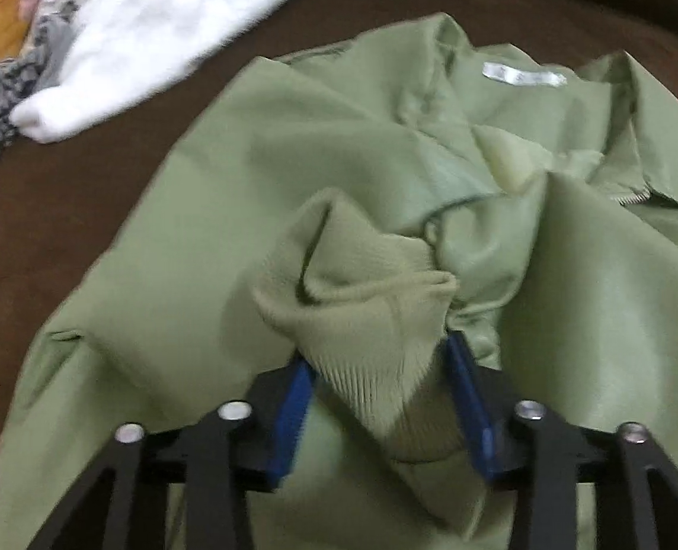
Query: camera distance: the surface at (460, 195) less than the ribbed cuff at pixel (368, 292)? Yes or no?
Result: No
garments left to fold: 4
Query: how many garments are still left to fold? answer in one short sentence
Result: there are 4 garments left to fold.
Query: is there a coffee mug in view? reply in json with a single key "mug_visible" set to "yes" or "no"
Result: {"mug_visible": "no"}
Query: What's the spatial distance between the ribbed cuff at pixel (368, 292) and the surface at (181, 232)? In centimetres, please. Round it.
Result: 15
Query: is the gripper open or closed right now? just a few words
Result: open, around some fabric
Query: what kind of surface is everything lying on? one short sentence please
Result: things are lying on a dark brown surface.
